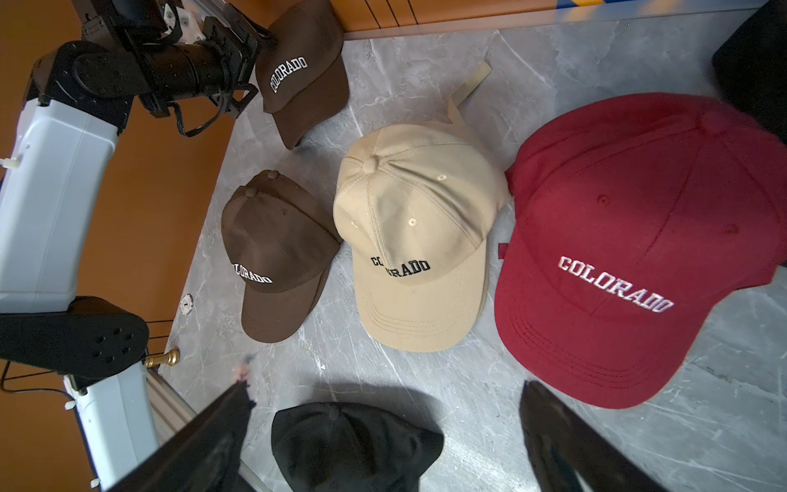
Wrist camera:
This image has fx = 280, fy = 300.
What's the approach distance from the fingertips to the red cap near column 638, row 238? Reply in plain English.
The along-axis distance from the fingertips to the red cap near column 638, row 238 works out to 11.1 centimeters.
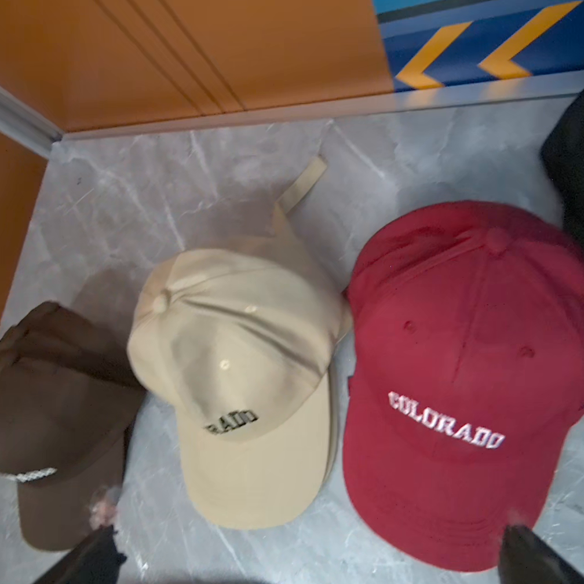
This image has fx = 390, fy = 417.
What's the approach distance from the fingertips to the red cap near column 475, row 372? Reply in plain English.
The along-axis distance from the fingertips to the red cap near column 475, row 372 works out to 13.6 centimeters.
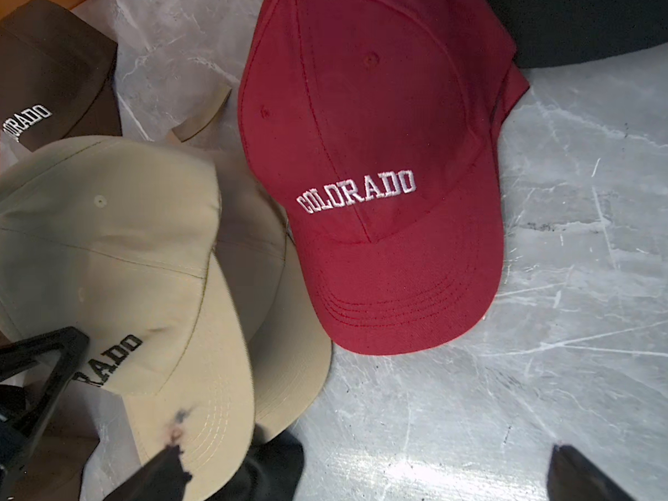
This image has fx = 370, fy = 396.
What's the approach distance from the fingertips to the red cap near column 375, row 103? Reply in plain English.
The along-axis distance from the fingertips to the red cap near column 375, row 103 works out to 15.3 centimeters.
